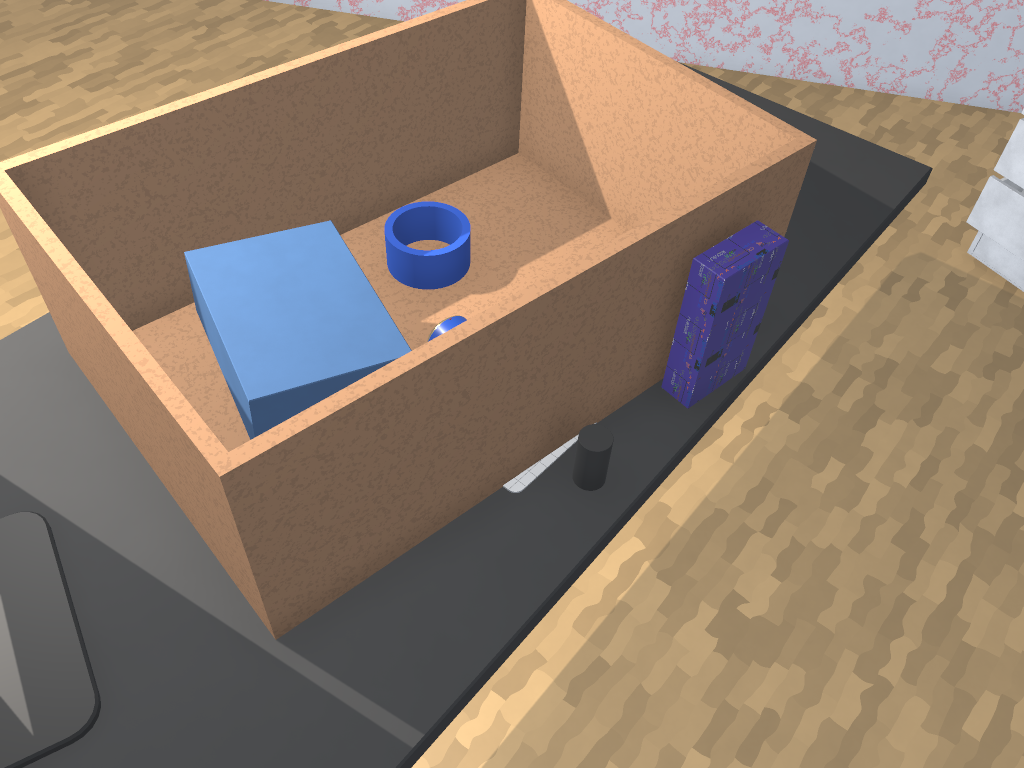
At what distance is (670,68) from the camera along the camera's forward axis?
0.900 m

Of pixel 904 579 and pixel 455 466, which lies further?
pixel 904 579

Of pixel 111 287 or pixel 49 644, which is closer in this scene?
pixel 49 644

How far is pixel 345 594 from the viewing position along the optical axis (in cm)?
74.3

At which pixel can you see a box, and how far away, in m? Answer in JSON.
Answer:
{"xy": [290, 320], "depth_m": 0.769}

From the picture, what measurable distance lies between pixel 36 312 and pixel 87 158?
1.582 meters

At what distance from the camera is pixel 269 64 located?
9.729 ft

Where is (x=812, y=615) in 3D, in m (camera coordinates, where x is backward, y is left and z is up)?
(-1.714, -0.571, -0.440)

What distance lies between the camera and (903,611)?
172.7 cm

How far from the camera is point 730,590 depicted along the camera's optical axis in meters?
1.743

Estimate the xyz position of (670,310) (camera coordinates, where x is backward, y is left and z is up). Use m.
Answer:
(-0.833, -0.146, 0.068)

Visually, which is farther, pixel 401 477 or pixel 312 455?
pixel 401 477

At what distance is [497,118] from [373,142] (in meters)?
0.183

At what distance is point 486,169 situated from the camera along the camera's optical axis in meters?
1.140

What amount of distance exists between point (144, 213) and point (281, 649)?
0.432 meters

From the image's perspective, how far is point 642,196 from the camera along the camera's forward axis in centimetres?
102.1

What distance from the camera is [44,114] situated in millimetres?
2722

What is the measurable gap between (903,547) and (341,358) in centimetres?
146.9
